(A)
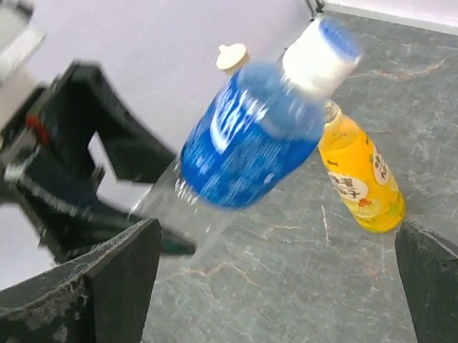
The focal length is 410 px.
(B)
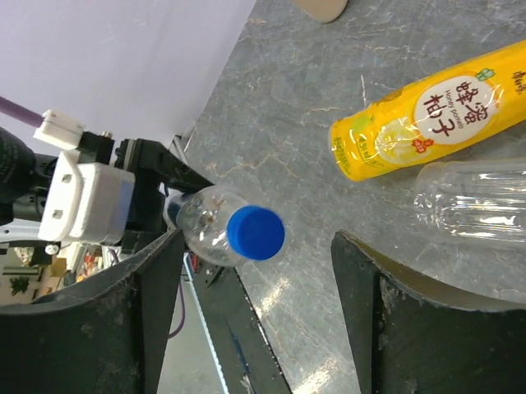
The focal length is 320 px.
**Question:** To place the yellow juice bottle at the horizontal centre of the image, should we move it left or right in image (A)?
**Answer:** left

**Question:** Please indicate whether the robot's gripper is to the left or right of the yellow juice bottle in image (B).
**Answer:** left

